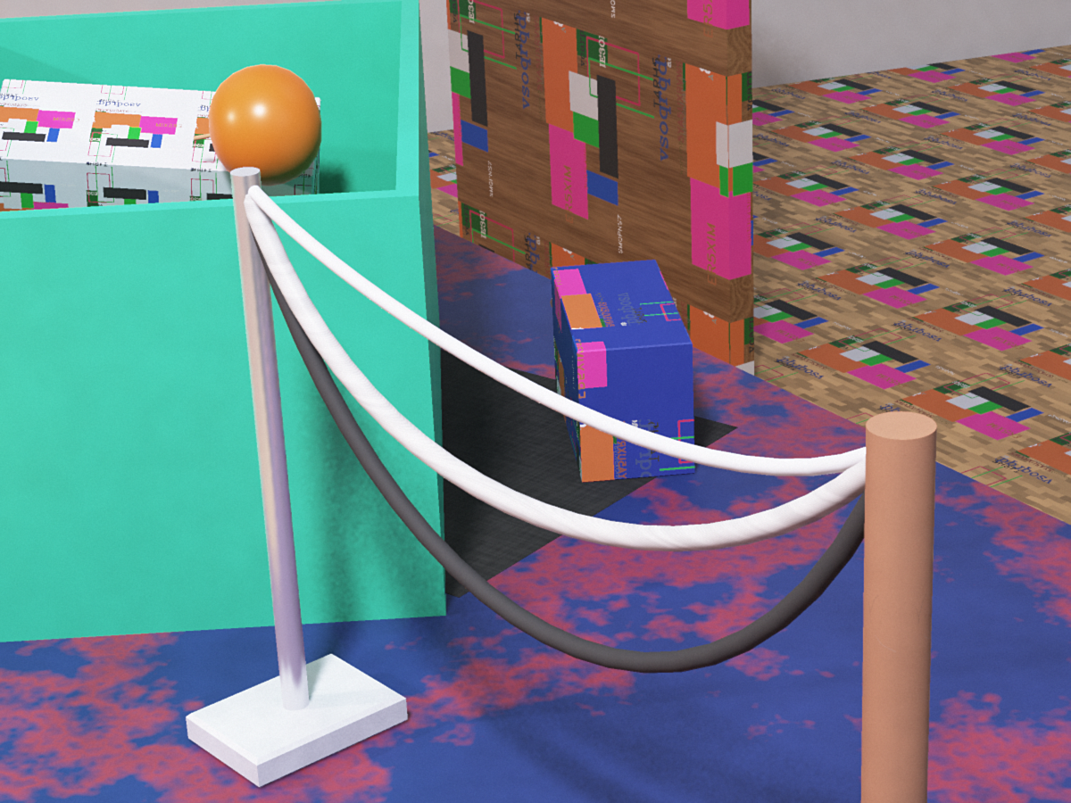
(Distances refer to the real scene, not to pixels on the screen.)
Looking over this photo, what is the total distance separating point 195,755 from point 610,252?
2494 millimetres

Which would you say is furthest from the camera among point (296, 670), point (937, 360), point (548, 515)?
point (937, 360)

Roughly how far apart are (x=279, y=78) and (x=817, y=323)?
2.365m

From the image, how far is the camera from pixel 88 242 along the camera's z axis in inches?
42.95

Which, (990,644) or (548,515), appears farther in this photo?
(990,644)

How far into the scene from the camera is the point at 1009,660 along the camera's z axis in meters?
1.110

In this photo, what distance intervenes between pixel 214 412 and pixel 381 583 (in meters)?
0.121

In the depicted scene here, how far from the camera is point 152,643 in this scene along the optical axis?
3.811 ft

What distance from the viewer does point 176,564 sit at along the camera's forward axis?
1158mm

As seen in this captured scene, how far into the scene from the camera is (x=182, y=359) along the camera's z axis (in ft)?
3.661

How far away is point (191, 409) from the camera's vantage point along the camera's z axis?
1.126m

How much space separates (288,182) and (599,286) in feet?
0.621

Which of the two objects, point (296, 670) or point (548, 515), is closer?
point (548, 515)

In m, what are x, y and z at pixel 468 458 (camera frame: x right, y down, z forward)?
(-0.039, 0.032, 1.349)

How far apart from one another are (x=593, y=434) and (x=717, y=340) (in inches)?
80.85

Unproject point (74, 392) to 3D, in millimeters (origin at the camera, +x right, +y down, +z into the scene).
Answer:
(-219, -4, 1120)

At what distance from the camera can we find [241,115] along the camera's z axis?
1291 millimetres

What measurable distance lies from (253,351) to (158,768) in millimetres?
200

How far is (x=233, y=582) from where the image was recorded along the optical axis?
1.163m

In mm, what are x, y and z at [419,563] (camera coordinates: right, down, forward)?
(-58, 80, 1164)

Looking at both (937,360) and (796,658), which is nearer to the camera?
(796,658)

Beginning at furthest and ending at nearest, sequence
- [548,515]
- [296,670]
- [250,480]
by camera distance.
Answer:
[250,480]
[296,670]
[548,515]

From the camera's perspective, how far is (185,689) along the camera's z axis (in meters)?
1.119
